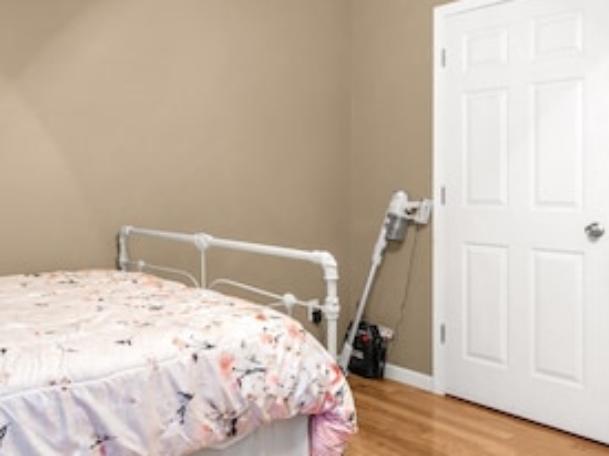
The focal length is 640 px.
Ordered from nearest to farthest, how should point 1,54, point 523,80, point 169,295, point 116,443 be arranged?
point 116,443
point 169,295
point 1,54
point 523,80

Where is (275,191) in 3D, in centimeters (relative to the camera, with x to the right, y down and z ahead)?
(-18, -21, 360)

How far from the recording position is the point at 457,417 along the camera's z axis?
10.9ft

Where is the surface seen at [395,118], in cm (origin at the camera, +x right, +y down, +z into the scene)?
(48, -62, 372)

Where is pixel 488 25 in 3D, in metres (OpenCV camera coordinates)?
(0.87, -1.00, 3.31)

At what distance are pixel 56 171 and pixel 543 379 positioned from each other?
241 cm

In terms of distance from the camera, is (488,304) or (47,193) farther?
(488,304)

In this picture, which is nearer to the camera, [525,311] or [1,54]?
[1,54]

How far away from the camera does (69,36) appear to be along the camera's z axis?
2.72m

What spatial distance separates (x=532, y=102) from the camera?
3.20 meters

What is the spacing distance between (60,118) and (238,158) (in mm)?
1018

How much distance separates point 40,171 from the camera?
8.81 ft

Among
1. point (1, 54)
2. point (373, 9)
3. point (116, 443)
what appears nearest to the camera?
point (116, 443)

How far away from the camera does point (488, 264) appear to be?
3421 millimetres

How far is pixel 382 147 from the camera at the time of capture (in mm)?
3797

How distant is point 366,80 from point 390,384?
173 centimetres

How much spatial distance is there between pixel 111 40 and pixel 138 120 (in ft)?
1.31

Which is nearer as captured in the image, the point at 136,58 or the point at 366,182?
the point at 136,58

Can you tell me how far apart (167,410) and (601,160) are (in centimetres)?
227

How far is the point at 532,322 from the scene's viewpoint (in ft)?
10.8

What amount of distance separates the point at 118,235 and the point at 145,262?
0.67ft

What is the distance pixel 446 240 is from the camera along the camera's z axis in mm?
3563

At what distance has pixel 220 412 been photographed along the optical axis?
63.4 inches
